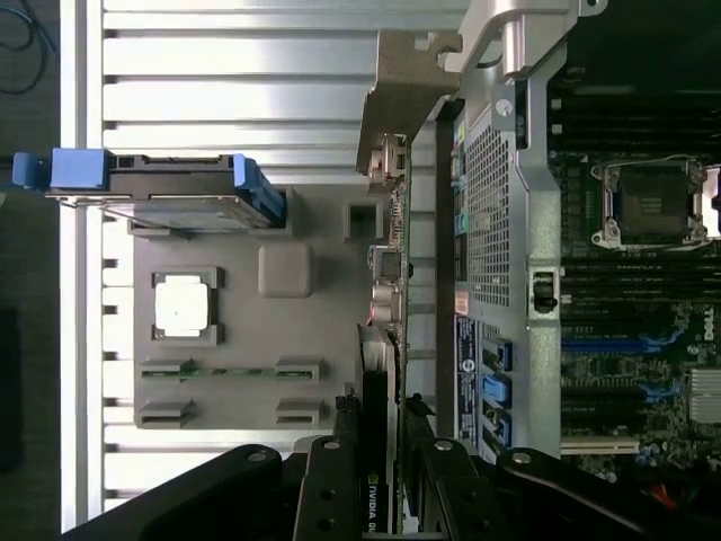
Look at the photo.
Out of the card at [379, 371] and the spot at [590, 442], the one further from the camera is the spot at [590, 442].
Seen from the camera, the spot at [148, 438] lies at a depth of 0.384 metres.
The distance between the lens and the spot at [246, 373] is 0.359 metres.
